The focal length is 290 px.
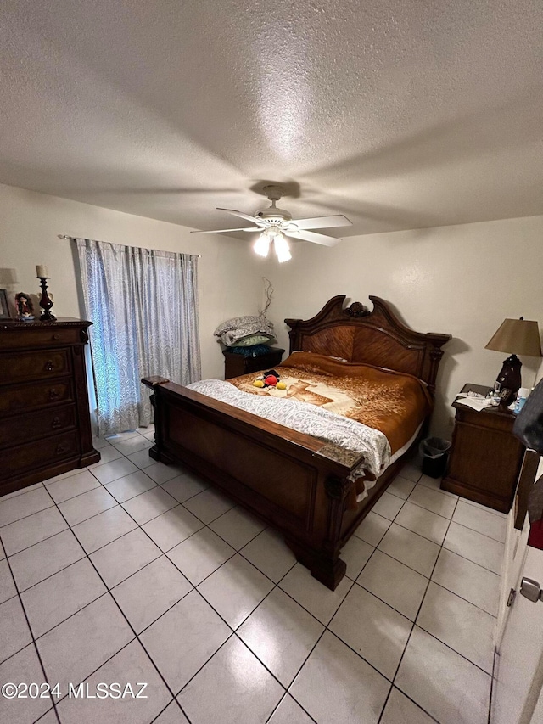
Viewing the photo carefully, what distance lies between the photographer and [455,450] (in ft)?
7.59

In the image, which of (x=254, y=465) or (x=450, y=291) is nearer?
(x=254, y=465)

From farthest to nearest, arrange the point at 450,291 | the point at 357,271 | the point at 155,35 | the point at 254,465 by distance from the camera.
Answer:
the point at 357,271, the point at 450,291, the point at 254,465, the point at 155,35

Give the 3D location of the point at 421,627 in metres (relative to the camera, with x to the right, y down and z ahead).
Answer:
(0.71, 1.26, 1.36)

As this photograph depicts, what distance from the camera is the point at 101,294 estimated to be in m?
2.74

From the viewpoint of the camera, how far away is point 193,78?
1040 mm

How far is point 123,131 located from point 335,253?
8.25 ft

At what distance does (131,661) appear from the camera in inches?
47.2

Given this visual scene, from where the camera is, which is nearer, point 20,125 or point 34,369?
point 20,125

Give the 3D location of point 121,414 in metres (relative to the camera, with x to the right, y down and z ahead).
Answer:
(-1.58, 0.55, 3.03)

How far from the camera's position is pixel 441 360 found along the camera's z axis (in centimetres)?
285

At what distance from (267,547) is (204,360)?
8.35 ft

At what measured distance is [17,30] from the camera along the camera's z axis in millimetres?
877

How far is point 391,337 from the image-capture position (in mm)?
3043

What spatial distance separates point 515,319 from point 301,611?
8.57 ft

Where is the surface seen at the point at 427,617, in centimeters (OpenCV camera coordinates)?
(76, 125, 141)

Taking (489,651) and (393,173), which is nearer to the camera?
(489,651)

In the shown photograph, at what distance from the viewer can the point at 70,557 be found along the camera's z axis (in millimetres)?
1649

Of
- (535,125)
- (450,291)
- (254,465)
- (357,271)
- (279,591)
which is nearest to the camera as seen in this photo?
(535,125)

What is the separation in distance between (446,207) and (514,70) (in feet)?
4.66

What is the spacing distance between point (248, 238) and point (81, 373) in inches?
102

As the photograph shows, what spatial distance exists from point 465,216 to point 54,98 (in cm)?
279

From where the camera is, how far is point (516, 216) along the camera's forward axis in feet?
7.77
